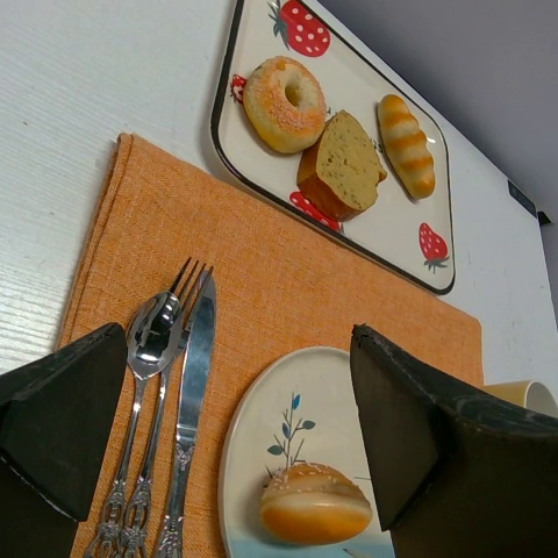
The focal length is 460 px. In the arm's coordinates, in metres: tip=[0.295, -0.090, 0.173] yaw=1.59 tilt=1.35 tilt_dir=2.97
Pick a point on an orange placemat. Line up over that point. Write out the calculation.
Orange placemat: at (293, 290)
Going straight down, the gripper lands at: (73, 392)
Error right in the picture ≈ 0.163 m
Error up in the picture ≈ 0.100 m
Picture right, in the arm's axes = (cos(yaw), sin(yaw)) = (cos(1.59), sin(1.59)) = (-0.019, 1.000)
Picture up, in the arm's axes = (-sin(yaw), cos(yaw)) = (-1.000, -0.019)
Move = error right × picture right + error up × picture up = 0.163 × (-0.019, 1.000) + 0.100 × (-1.000, -0.019) = (-0.103, 0.161) m
Target = tip + move = (0.295, -0.090) + (-0.103, 0.161) = (0.192, 0.071) m
Length of the move = √((-0.103)² + 0.161²) = 0.191 m
Lined up already (within 0.02 m)? 0.191 ≥ 0.02, so no
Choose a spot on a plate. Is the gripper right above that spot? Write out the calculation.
Plate: at (301, 398)
Going straight down, the gripper lands at: (73, 392)
Error right in the picture ≈ 0.171 m
Error up in the picture ≈ 0.013 m
Picture right, in the arm's axes = (cos(yaw), sin(yaw)) = (cos(1.59), sin(1.59)) = (-0.019, 1.000)
Picture up, in the arm's axes = (-sin(yaw), cos(yaw)) = (-1.000, -0.019)
Move = error right × picture right + error up × picture up = 0.171 × (-0.019, 1.000) + 0.013 × (-1.000, -0.019) = (-0.016, 0.171) m
Target = tip + move = (0.295, -0.090) + (-0.016, 0.171) = (0.279, 0.081) m
Length of the move = √((-0.016)² + 0.171²) = 0.172 m
Lined up (within 0.02 m)? 0.172 ≥ 0.02, so no
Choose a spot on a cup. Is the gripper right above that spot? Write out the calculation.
Cup: at (529, 394)
Going straight down, the gripper lands at: (73, 392)
Error right in the picture ≈ 0.358 m
Error up in the picture ≈ 0.022 m
Picture right, in the arm's axes = (cos(yaw), sin(yaw)) = (cos(1.59), sin(1.59)) = (-0.019, 1.000)
Picture up, in the arm's axes = (-sin(yaw), cos(yaw)) = (-1.000, -0.019)
Move = error right × picture right + error up × picture up = 0.358 × (-0.019, 1.000) + 0.022 × (-1.000, -0.019) = (-0.029, 0.358) m
Target = tip + move = (0.295, -0.090) + (-0.029, 0.358) = (0.266, 0.268) m
Length of the move = √((-0.029)² + 0.358²) = 0.359 m
Lined up (within 0.02 m)? 0.359 ≥ 0.02, so no
